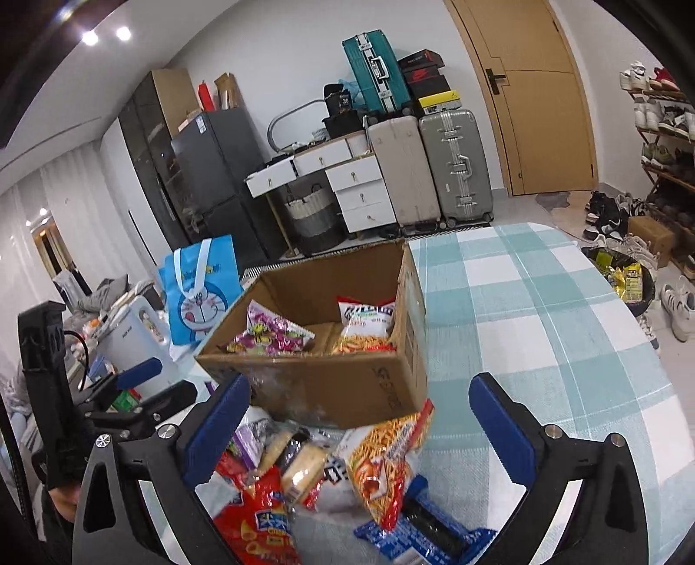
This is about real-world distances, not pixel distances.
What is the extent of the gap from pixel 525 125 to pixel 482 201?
128.1 centimetres

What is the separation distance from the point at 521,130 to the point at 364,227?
6.704 ft

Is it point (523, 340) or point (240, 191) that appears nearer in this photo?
point (523, 340)

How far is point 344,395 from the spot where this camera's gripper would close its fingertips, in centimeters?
8.1

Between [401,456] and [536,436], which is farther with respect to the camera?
[401,456]

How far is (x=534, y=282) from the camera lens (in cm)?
32.6

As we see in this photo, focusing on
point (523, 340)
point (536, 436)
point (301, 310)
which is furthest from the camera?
point (301, 310)

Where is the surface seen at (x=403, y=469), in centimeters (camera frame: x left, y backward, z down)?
(-2.8, -14.7, 10.9)

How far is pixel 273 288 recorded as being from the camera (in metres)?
0.364

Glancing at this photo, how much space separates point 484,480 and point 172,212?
366.0cm

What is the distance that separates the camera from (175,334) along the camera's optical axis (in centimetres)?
63.2

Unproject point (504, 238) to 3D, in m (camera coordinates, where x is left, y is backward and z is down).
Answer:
(-0.278, -0.449, -0.121)

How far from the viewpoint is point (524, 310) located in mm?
291

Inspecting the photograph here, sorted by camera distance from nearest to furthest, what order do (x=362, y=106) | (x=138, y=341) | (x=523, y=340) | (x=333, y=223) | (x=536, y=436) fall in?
1. (x=536, y=436)
2. (x=523, y=340)
3. (x=138, y=341)
4. (x=362, y=106)
5. (x=333, y=223)

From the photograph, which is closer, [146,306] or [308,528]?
[308,528]

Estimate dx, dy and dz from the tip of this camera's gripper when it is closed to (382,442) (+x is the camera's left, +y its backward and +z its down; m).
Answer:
(-0.014, -0.034, 0.059)

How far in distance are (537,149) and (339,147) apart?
6.960ft

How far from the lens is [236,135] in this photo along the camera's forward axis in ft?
7.103

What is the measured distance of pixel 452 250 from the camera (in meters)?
0.476

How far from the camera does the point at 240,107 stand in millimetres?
2154

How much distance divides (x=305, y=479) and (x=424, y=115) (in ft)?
7.891

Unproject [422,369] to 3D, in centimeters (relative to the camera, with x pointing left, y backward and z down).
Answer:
(-5.7, -23.2, 6.1)

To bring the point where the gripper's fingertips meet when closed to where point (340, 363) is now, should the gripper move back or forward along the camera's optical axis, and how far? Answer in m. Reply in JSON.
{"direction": "forward", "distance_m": 0.046}

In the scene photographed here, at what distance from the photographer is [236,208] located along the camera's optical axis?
232.0cm

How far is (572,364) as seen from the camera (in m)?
0.205

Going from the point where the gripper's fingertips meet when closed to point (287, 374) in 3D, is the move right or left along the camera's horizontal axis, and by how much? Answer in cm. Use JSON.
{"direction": "left", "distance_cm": 5.9}

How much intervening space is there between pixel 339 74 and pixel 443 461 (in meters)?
2.930
